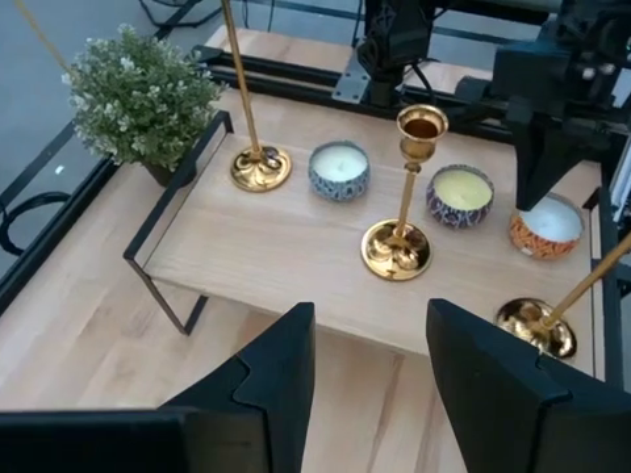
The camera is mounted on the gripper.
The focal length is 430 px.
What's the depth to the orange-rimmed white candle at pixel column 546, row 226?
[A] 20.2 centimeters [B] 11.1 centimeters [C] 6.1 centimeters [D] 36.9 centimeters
D

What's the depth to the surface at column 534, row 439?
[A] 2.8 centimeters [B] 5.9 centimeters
B

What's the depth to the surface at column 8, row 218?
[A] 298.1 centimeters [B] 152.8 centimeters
B

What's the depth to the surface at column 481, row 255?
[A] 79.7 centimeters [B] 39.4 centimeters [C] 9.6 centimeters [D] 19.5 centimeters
B

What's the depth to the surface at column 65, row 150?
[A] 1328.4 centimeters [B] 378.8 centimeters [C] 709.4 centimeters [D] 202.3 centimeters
D

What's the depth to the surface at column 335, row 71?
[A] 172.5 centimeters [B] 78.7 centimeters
B

